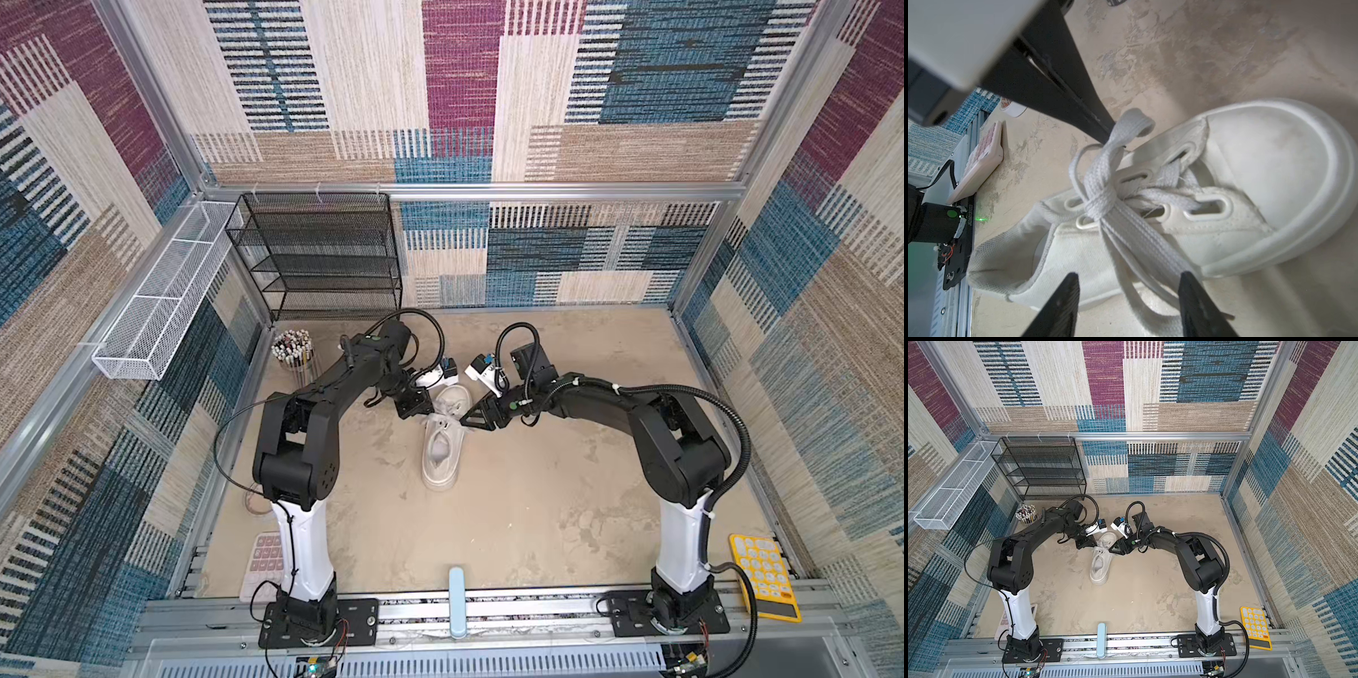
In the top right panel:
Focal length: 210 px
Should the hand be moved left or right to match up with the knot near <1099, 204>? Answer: Left
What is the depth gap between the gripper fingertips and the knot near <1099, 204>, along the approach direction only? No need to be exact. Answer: ~1 inch
